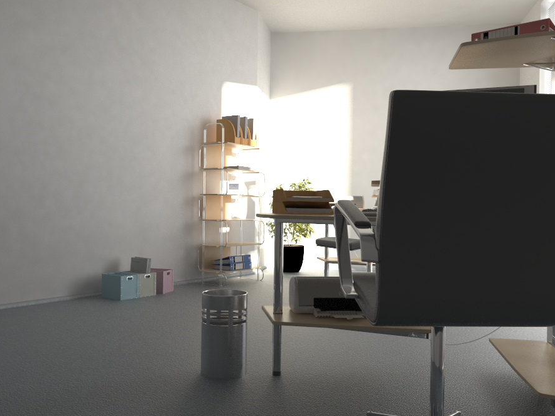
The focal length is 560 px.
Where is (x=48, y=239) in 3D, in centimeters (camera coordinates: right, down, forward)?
(-178, 24, 428)

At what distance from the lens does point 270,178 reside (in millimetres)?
7119

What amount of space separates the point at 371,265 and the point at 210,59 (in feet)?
9.57

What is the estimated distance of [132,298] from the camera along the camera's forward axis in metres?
4.49

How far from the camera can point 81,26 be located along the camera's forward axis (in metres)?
4.49

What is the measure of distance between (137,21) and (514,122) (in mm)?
4292

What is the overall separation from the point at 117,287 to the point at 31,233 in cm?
77

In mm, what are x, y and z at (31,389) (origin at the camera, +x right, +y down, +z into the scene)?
(-1006, 743, 2264)

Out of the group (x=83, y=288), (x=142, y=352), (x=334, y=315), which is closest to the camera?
(x=334, y=315)

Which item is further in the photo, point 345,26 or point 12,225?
point 345,26

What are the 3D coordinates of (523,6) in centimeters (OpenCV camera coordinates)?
(268, -219, 610)

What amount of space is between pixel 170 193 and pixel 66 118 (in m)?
1.25

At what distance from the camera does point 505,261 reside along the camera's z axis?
56.2 inches

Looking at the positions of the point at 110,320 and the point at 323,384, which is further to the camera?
the point at 110,320

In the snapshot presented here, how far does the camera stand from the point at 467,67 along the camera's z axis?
273cm

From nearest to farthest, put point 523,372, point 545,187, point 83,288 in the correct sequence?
1. point 545,187
2. point 523,372
3. point 83,288

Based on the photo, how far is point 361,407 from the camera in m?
2.13

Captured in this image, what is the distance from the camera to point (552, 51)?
244 centimetres

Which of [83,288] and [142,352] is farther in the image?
[83,288]

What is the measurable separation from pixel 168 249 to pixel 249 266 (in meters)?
0.86

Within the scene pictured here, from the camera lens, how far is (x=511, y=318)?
1447 millimetres

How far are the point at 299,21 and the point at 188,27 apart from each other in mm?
1714

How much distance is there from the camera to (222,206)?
5.34m
